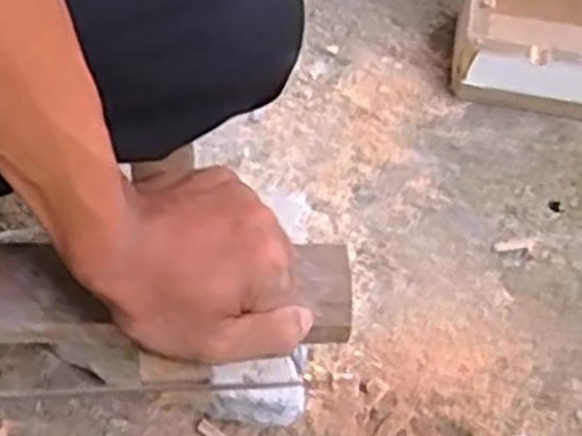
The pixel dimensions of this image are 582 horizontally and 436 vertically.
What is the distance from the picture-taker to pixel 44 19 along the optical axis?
11.14 inches

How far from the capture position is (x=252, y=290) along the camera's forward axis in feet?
1.246

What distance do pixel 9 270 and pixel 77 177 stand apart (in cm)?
16.3

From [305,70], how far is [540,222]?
219 mm

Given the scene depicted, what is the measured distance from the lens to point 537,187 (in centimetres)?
64.0

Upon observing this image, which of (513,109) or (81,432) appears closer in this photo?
(81,432)

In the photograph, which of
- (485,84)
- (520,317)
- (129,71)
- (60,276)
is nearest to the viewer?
(129,71)

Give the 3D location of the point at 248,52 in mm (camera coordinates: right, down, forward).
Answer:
(-18, -69, 353)

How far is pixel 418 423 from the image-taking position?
0.553m

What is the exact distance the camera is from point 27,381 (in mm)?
551

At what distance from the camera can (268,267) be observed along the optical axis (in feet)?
1.247

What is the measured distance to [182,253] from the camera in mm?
378

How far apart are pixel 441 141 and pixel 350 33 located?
13.1 cm

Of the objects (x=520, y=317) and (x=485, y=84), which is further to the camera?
(x=485, y=84)

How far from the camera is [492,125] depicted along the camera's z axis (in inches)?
26.25

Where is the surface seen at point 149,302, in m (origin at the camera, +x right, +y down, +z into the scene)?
(-0.064, 0.038, 0.377)

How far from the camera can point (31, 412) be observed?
0.540m

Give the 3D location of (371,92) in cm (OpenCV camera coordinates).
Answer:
(6.4, -10.0, 67.4)

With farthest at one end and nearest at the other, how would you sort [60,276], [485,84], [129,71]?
1. [485,84]
2. [60,276]
3. [129,71]

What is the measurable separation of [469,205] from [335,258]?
18.3 cm

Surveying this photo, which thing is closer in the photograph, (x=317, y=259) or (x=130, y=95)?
(x=130, y=95)

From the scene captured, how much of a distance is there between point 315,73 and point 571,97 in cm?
19.7

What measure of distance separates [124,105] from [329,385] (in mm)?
277
